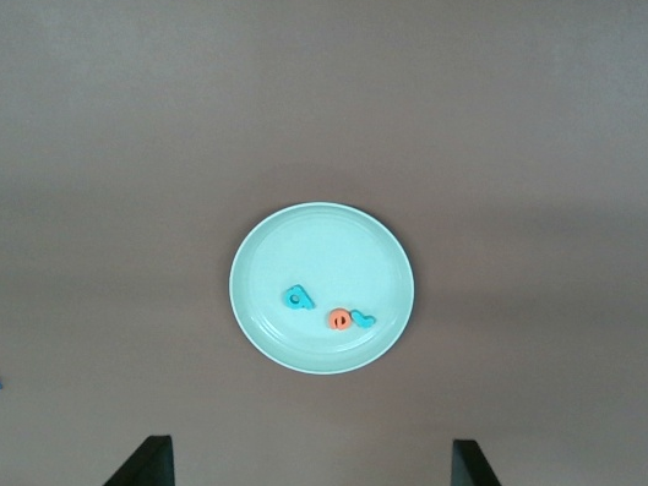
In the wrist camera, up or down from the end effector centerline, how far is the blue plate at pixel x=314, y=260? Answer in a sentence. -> On the wrist cam picture, the blue plate is away from where the fingers aim, vertically, by 1.4 in up.
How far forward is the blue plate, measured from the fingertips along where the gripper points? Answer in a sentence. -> The axial distance from the jaws to the blue plate is 14.4 in.
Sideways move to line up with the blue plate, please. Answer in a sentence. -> The TCP must translate sideways to align with the blue plate, by 0.9 in to the left.
